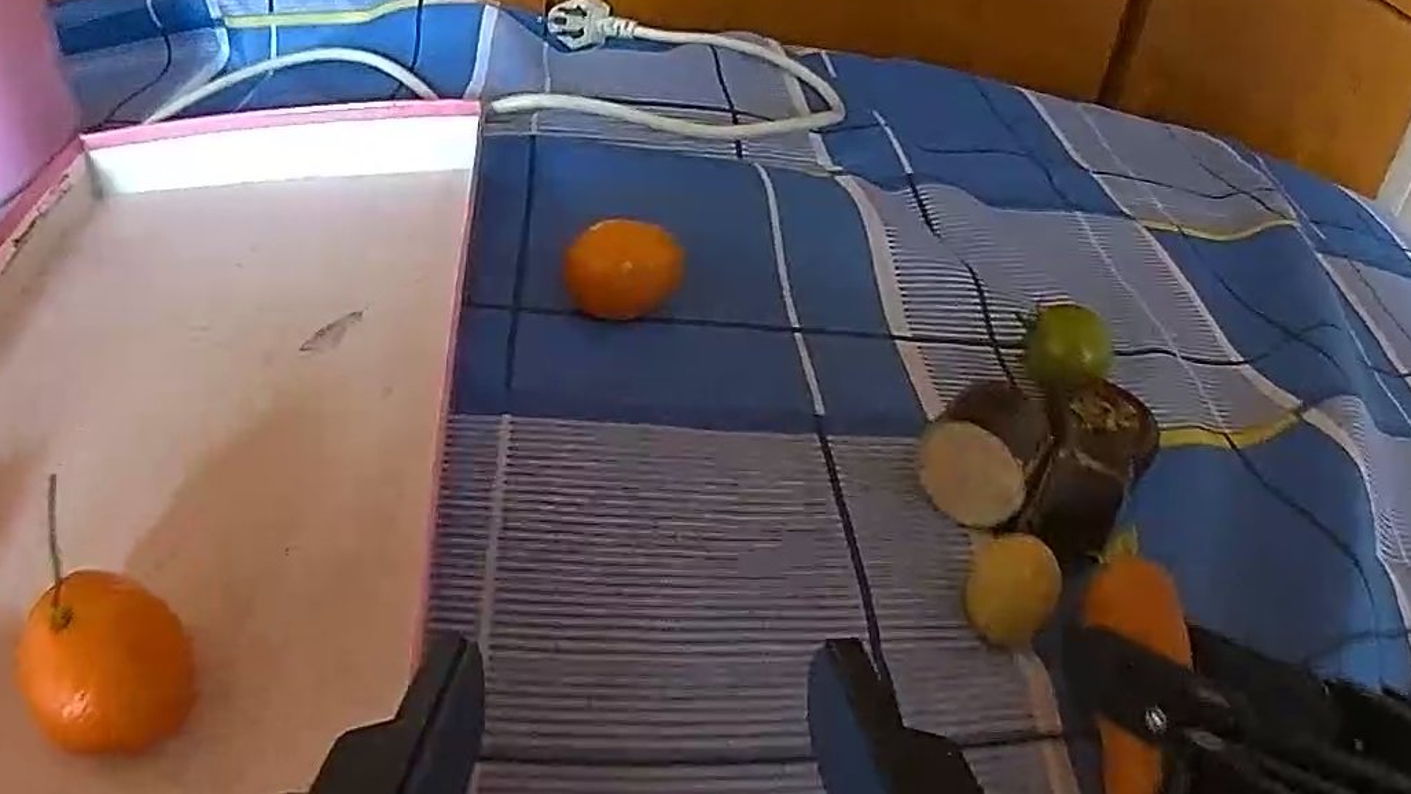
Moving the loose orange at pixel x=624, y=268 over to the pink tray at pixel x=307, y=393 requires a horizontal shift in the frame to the left.
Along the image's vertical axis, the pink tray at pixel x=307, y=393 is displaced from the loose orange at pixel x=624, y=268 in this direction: down.
